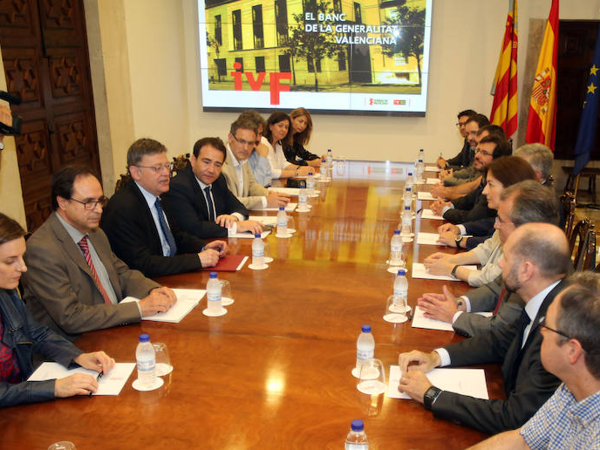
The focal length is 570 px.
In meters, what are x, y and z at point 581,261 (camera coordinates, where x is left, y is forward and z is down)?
(-1.44, 2.87, 0.19)

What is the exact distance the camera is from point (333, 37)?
26.5 ft

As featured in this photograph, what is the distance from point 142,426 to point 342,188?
3.76 metres

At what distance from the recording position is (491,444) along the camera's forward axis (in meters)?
1.71

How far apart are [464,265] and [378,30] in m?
5.51

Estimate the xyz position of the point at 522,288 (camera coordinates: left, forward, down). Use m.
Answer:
(-0.82, 2.07, 0.23)

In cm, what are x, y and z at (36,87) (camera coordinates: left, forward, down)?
(242, 534, -126)

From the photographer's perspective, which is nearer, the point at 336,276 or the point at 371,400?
the point at 371,400

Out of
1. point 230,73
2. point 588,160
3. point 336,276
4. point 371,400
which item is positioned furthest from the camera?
point 230,73

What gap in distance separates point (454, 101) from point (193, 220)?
5.44 meters

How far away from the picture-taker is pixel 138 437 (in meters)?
1.81

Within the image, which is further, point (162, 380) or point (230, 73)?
point (230, 73)

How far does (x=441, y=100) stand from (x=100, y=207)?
21.1 feet

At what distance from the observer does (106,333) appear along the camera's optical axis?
98.0 inches

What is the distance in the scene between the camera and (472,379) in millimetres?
2122

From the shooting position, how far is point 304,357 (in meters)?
2.28

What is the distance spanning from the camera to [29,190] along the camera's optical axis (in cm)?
520

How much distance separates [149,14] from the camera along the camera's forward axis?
24.0 feet

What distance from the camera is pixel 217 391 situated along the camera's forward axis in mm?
2045

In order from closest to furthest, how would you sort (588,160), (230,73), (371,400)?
1. (371,400)
2. (588,160)
3. (230,73)

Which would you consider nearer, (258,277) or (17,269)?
(17,269)

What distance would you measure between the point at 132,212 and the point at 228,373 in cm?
143

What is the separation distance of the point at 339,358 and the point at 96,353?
928mm
